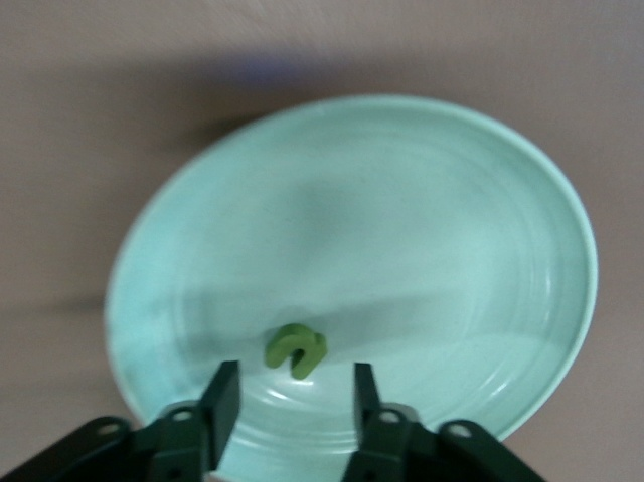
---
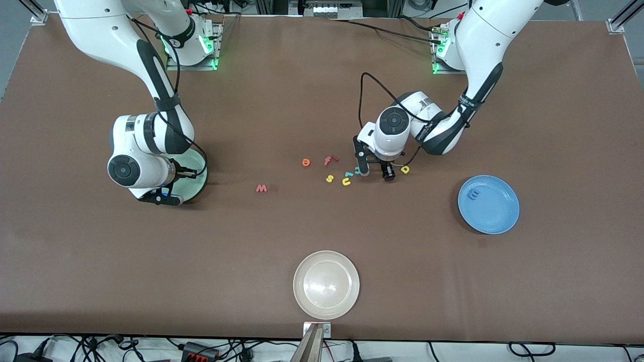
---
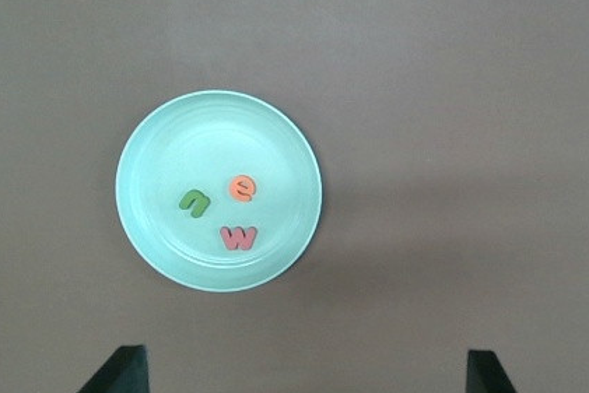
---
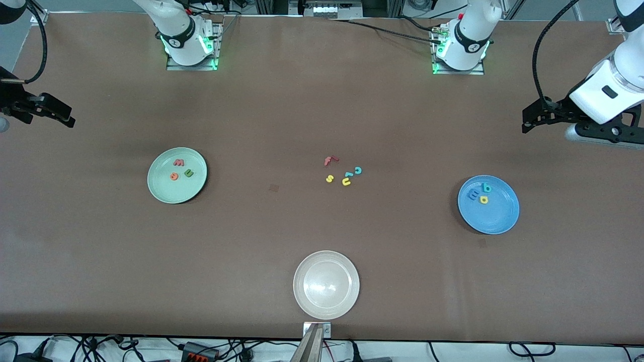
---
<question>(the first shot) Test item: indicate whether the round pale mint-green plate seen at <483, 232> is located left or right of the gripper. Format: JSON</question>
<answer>{"value": "right"}</answer>
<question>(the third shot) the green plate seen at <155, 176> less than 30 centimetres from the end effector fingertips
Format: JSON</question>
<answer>{"value": false}</answer>
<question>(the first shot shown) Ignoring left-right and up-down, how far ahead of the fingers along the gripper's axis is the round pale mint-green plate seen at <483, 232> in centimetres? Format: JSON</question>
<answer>{"value_cm": 0.5}</answer>
